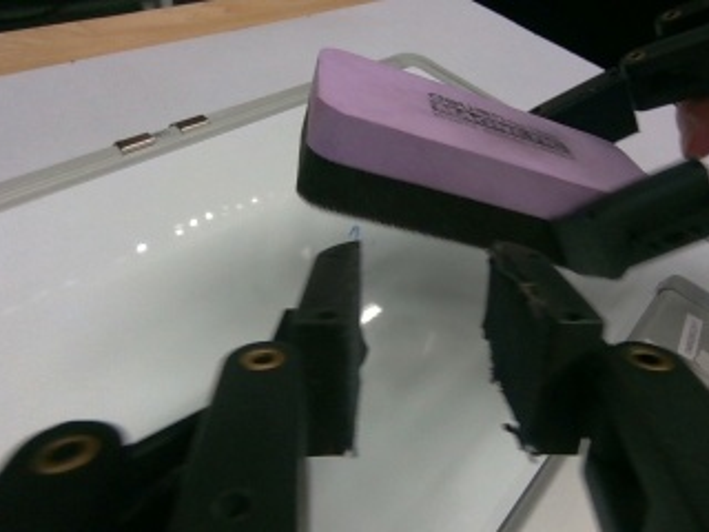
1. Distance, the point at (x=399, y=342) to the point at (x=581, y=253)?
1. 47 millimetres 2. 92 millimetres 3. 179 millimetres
2
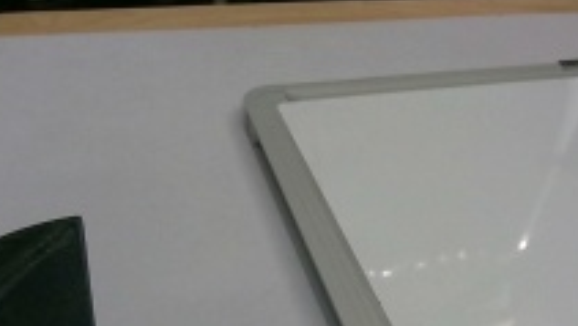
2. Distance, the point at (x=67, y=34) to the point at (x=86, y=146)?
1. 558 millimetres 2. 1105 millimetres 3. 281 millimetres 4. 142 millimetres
4
